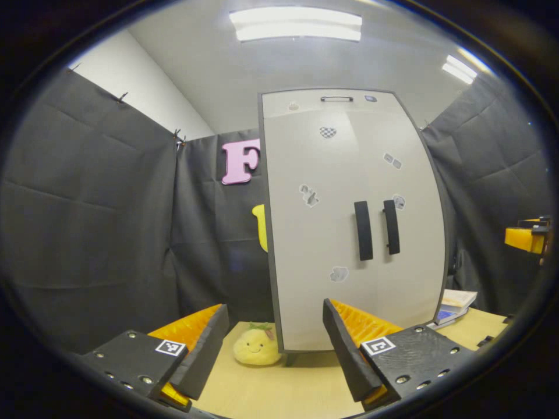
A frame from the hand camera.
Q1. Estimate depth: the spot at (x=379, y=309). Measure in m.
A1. Looks like 0.38 meters.

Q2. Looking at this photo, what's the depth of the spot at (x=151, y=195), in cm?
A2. Roughly 96 centimeters from the viewpoint.

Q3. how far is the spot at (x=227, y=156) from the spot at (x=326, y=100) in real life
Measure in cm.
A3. My estimate is 89 centimeters.

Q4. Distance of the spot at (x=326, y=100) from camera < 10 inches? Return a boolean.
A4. False

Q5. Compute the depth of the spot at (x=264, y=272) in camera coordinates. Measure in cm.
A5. 100 centimeters from the camera.

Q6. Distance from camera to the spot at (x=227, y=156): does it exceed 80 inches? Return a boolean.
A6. False

